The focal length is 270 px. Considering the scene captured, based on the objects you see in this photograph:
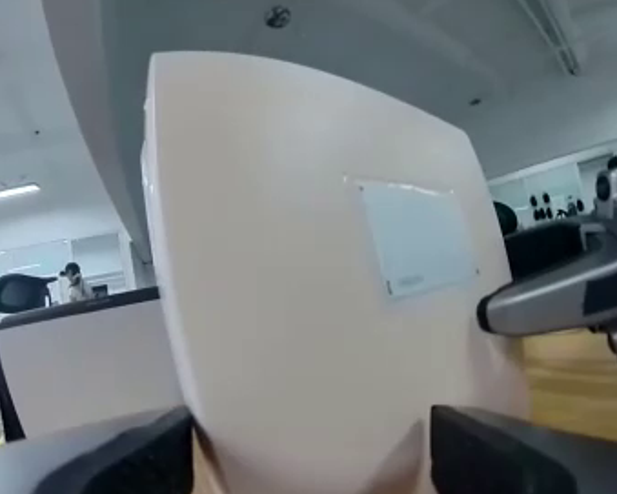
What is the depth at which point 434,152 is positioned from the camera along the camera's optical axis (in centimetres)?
13.0

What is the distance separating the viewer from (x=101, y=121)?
4.771ft

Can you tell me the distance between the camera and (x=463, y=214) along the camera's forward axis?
0.128 meters

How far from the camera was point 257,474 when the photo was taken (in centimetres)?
6.2

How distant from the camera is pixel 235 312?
2.88 inches

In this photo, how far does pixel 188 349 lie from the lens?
66 millimetres

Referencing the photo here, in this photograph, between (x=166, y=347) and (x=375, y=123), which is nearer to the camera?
(x=375, y=123)

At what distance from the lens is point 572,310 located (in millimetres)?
97

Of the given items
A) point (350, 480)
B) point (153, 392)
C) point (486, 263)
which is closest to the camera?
point (350, 480)

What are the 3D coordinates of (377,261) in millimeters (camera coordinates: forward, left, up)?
(99, -25, -5)

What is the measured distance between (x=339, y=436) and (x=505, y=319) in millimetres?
105

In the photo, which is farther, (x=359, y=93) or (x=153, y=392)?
(x=153, y=392)

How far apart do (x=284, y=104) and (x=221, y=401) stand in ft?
0.338

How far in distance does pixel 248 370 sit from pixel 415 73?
451.9 centimetres

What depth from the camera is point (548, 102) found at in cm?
341.8

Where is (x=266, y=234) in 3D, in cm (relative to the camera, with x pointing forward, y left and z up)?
(8.3, 1.3, 0.4)

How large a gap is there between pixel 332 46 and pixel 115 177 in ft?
8.882

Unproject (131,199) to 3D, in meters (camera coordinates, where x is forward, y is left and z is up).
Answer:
(2.852, 2.013, 0.573)

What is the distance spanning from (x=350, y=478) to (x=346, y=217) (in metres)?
0.090

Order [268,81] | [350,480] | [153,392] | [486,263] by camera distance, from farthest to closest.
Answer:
[153,392], [486,263], [268,81], [350,480]

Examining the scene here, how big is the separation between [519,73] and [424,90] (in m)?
1.620

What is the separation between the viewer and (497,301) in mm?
121

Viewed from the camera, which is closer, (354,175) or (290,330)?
(290,330)
